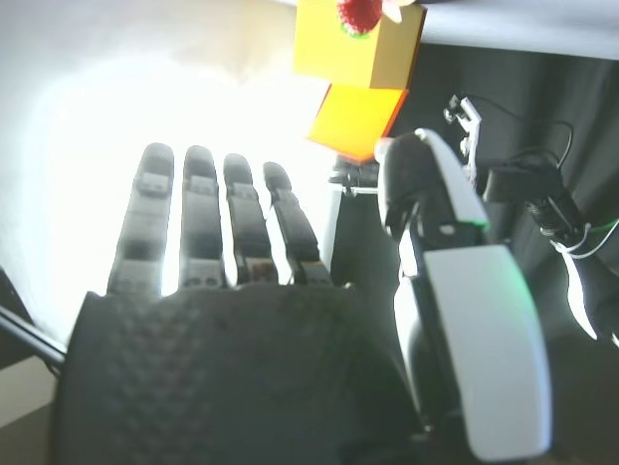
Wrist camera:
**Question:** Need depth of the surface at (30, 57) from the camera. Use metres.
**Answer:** 0.374

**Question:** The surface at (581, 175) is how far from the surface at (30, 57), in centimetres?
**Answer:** 115.0

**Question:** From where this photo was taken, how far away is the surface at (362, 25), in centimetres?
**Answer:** 18.3

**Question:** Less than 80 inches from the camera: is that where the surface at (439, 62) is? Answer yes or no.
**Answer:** yes

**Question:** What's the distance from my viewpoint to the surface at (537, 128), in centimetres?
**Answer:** 93.7

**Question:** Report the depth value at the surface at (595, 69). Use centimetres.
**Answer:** 82.2

